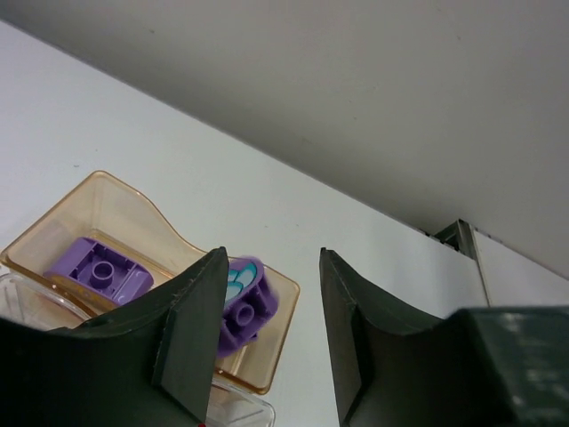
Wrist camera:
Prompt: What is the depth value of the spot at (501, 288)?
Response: The distance between the lens and the spot at (501, 288) is 49.1 cm.

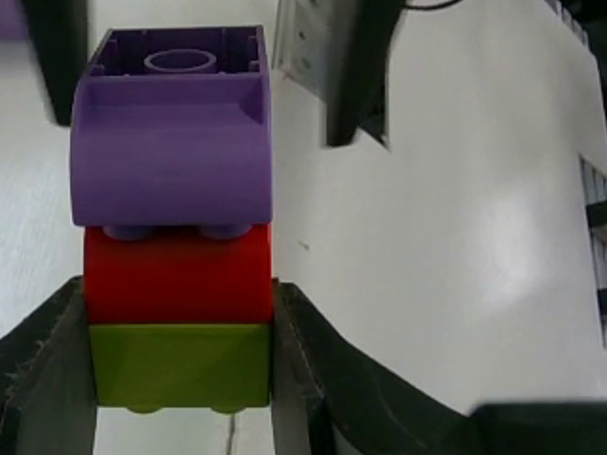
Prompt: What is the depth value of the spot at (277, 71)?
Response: The distance between the lens and the spot at (277, 71) is 52.1 cm.

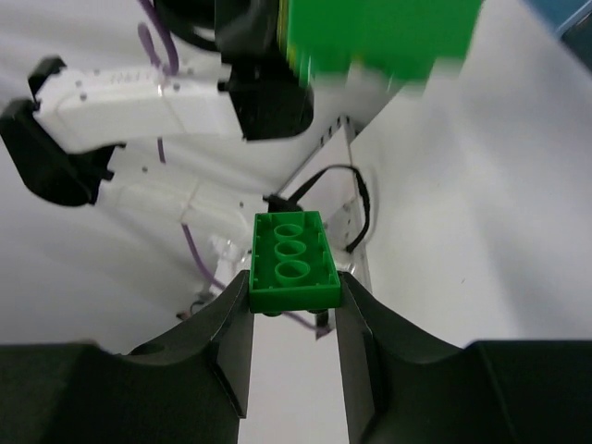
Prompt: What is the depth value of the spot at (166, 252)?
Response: The distance between the lens and the spot at (166, 252) is 121.7 cm.

